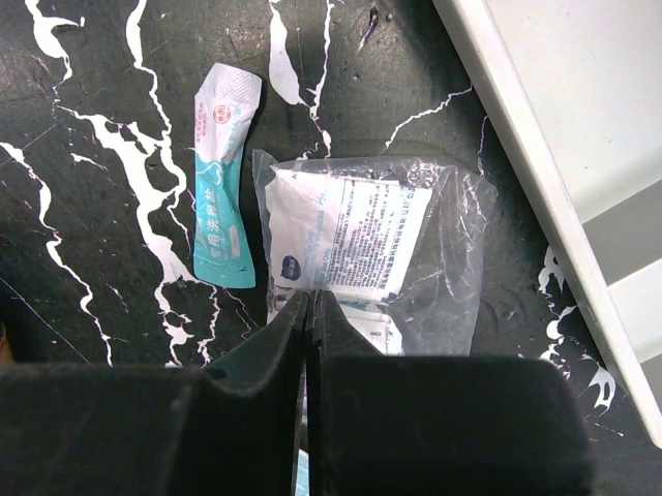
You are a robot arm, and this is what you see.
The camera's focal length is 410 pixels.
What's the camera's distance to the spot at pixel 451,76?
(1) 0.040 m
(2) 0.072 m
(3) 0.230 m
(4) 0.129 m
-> 4
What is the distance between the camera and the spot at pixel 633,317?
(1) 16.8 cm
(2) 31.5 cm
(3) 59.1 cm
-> 1
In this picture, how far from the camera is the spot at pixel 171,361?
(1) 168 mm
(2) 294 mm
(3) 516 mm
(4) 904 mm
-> 1
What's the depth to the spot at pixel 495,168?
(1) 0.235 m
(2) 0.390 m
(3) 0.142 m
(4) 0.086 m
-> 3
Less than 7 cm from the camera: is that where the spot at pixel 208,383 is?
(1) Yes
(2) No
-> 1
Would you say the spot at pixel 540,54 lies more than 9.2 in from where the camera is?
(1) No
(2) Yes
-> 1
